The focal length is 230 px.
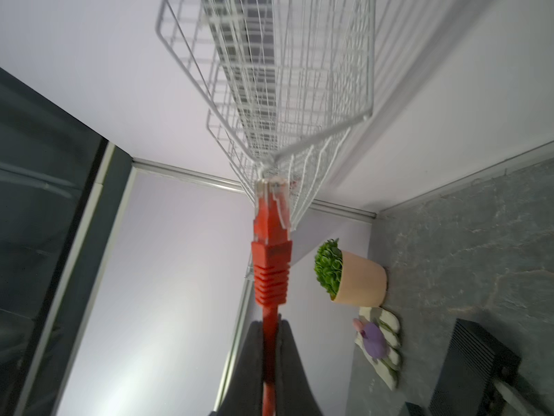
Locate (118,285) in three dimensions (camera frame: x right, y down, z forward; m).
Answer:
(-0.596, 0.269, 0.861)

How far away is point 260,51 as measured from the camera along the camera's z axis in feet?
0.80

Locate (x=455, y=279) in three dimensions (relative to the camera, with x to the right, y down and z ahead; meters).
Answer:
(0.290, 0.109, 0.400)

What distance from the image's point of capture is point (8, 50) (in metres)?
0.41

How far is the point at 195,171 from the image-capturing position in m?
0.90

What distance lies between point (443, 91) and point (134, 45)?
40.9 cm

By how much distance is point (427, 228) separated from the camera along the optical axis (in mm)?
501

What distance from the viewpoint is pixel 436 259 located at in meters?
0.46

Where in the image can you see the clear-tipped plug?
[270,216]

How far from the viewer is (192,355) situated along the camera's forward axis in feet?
2.66

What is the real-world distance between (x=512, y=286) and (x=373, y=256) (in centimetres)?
45.3

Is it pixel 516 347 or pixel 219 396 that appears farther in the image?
pixel 219 396

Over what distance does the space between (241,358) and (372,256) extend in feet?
2.50

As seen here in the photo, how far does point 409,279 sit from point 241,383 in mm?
563

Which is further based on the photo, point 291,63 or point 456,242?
point 456,242

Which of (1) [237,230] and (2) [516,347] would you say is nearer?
(2) [516,347]

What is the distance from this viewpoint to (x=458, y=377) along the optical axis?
0.33 m

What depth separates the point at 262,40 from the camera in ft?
0.75
